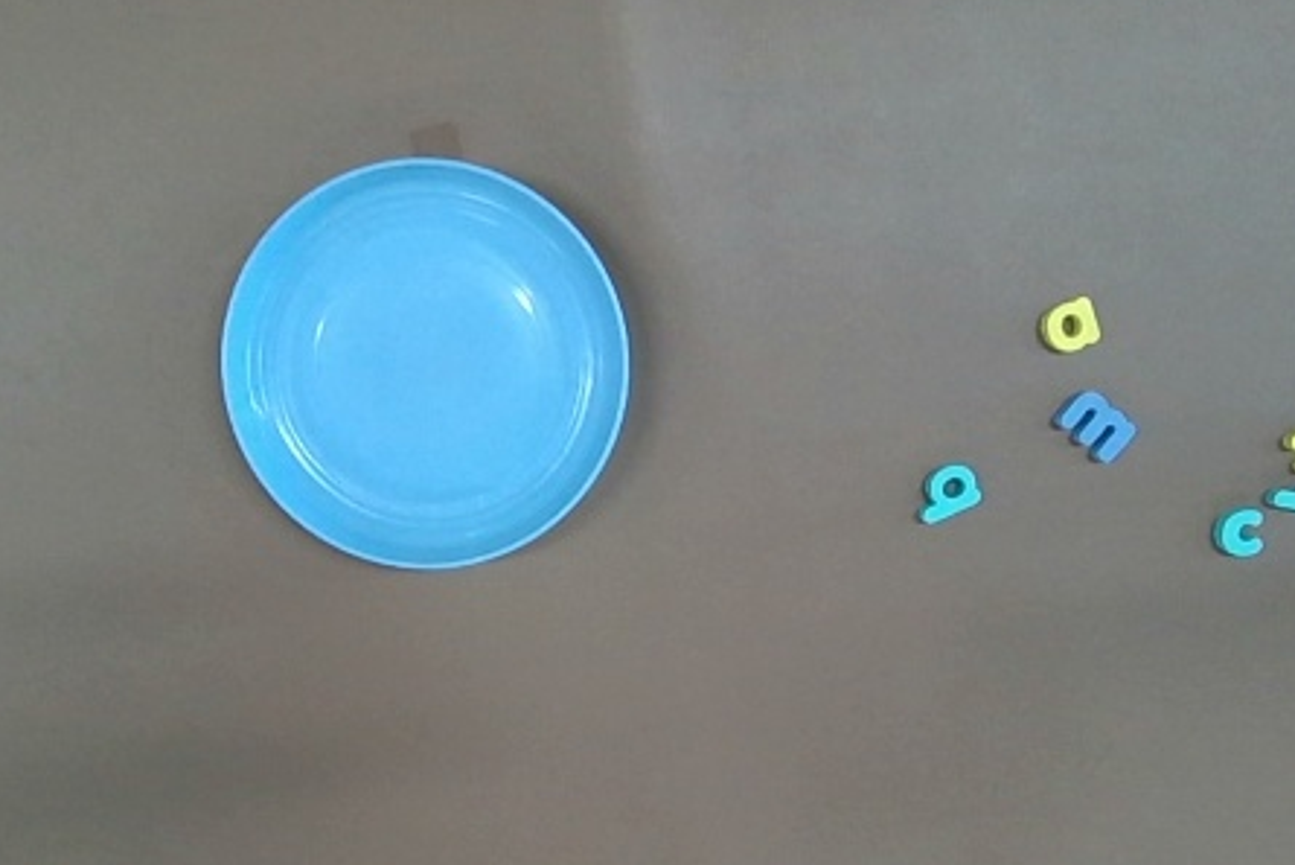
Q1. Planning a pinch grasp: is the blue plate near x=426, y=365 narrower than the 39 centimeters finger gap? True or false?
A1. True

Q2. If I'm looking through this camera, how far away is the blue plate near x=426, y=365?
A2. Approximately 56.8 centimeters

